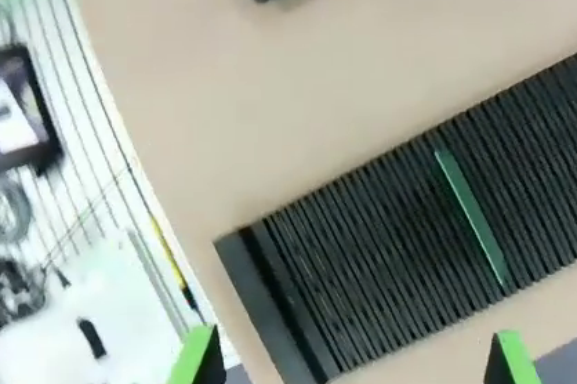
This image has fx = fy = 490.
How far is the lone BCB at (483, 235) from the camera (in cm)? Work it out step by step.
Real size ≈ 14.5 cm
Endpoints: (440, 148), (509, 285)
Size in the image = √((509 - 440)² + (285 - 148)²) = 153 px
Depth = focal length · real size / size in the image = 490 · 14.5 / 153 = 46.4 cm
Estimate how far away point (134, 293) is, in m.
0.655
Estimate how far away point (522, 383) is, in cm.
10.4
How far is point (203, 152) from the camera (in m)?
0.511
